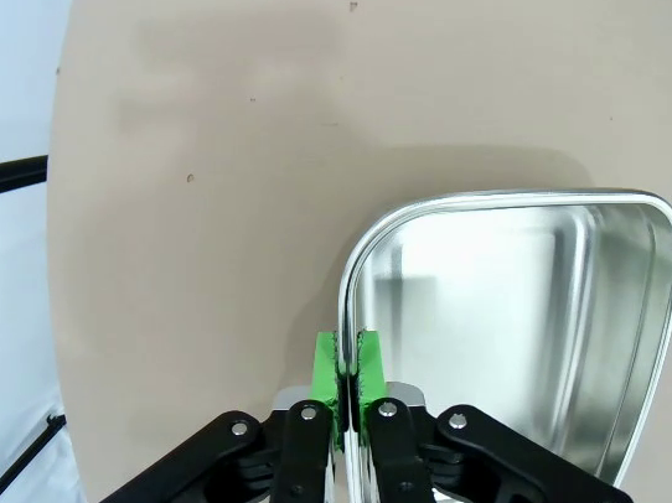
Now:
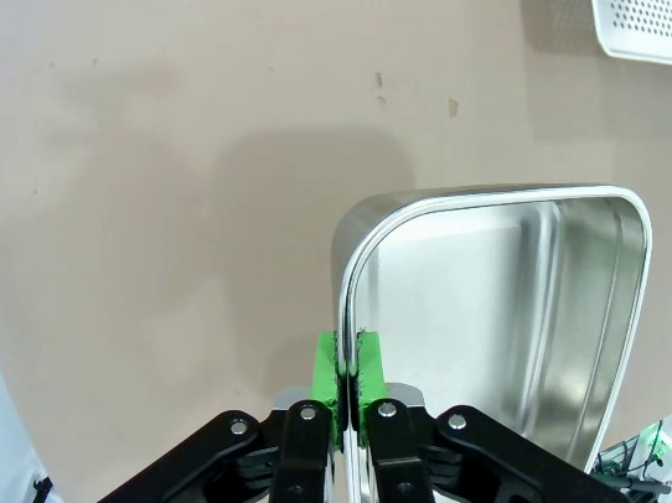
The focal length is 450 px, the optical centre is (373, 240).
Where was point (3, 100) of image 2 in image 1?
[171, 14]
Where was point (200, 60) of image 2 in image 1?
[519, 66]
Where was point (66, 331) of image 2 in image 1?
[181, 382]
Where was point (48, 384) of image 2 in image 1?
[130, 431]
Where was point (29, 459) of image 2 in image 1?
[51, 394]
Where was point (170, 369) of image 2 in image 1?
hidden
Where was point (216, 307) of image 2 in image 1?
hidden
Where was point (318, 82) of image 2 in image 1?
[649, 157]
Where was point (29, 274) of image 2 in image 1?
[144, 291]
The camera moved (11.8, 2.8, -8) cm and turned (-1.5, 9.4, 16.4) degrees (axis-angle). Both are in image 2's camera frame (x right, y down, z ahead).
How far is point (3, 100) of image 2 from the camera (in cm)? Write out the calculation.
Same point in image 1: (171, 14)
Lens distortion: too large to triangulate
Depth by eye ≈ 21.6 cm
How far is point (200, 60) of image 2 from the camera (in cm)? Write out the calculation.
Same point in image 1: (519, 66)
Lens distortion: too large to triangulate
Depth by eye ≈ 25.2 cm
